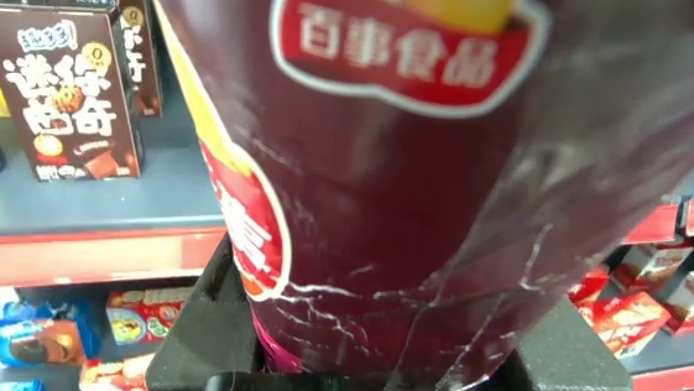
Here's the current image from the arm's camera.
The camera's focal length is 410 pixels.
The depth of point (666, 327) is 0.83 metres.
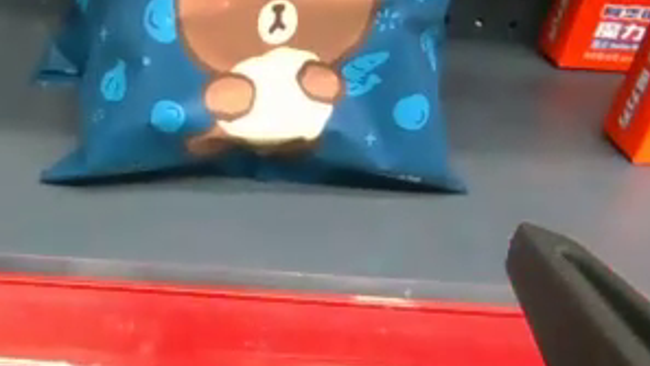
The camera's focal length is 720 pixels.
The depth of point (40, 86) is 0.42 metres.
